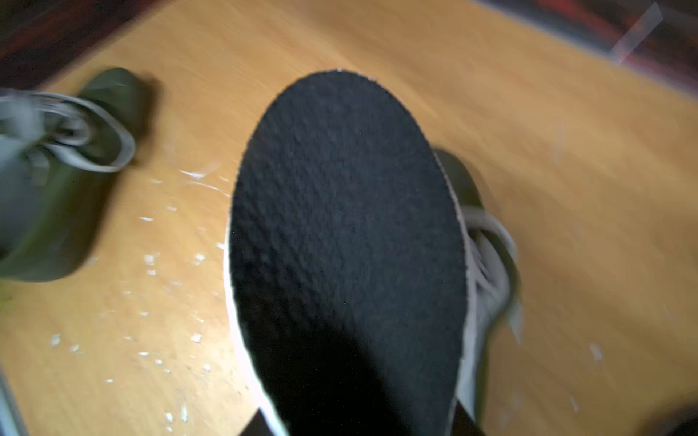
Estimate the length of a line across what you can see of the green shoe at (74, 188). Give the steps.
Real span ≈ 18.2 cm
Edges: (74, 97), (74, 269)
Span in the image = 269 − 97 = 172 px
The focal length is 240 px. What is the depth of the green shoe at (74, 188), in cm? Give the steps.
Distance from the camera = focal length × real span / span in the image = 240 × 18.2 / 172 = 25.4 cm
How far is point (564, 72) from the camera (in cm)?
31.0
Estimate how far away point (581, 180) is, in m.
0.260
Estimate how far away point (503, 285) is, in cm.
14.7
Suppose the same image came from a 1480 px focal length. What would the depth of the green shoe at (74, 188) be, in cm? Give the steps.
Distance from the camera = focal length × real span / span in the image = 1480 × 18.2 / 172 = 156.6 cm
